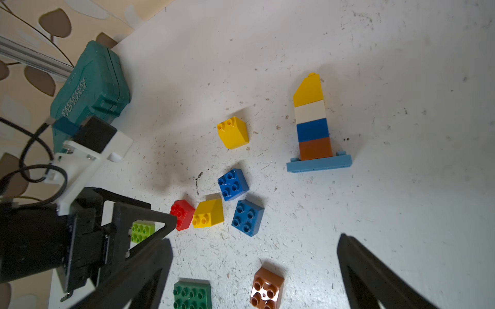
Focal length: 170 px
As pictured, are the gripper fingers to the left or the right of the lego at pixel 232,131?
right

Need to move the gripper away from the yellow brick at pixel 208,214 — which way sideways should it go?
right

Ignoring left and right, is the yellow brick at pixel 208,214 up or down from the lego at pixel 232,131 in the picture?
down

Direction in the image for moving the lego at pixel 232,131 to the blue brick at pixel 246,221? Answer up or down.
down

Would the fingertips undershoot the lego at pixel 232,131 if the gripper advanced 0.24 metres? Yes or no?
no

